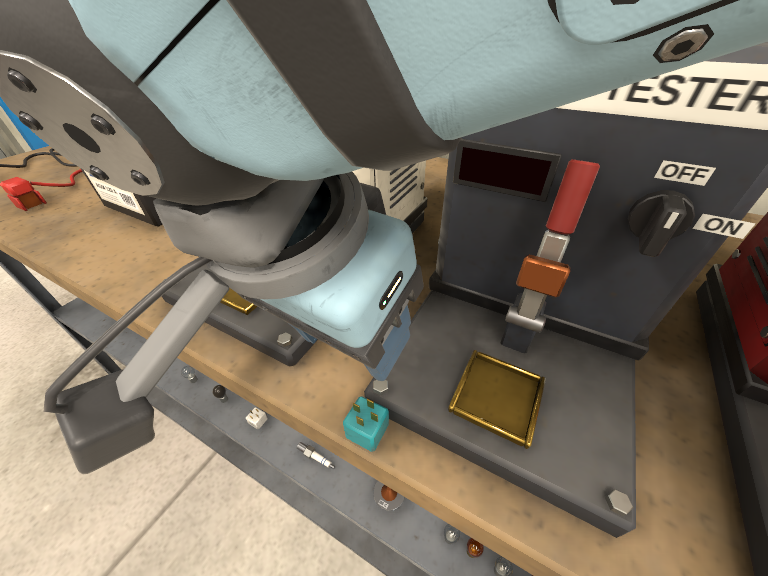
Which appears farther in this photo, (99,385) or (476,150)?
(476,150)

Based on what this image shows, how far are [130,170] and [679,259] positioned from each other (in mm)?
309

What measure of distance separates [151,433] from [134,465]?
1.324 metres

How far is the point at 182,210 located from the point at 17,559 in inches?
58.25

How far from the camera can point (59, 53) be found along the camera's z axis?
0.055m

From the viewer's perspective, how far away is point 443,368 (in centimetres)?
29.2

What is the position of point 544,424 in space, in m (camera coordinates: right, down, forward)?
(0.123, 0.105, 0.254)

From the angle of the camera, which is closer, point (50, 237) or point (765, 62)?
point (765, 62)

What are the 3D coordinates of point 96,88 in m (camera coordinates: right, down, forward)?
(-0.051, -0.035, 0.059)

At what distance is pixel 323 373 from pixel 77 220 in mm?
538

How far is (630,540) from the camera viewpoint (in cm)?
22.0

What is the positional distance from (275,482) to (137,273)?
70.1 cm

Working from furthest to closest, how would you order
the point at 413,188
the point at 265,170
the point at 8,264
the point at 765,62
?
the point at 8,264
the point at 413,188
the point at 765,62
the point at 265,170

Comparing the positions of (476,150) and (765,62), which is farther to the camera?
(476,150)

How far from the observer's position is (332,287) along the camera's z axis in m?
0.124

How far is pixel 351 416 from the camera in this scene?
0.852 feet

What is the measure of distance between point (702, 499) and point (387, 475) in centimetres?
22.6

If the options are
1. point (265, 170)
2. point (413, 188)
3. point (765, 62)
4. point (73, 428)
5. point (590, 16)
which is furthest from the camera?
point (413, 188)

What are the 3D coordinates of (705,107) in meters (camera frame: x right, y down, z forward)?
(0.177, -0.099, 0.182)

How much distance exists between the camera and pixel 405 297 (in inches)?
6.28

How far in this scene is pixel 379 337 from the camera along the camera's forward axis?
0.489ft

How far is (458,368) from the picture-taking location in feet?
0.959

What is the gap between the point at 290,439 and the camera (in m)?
0.652
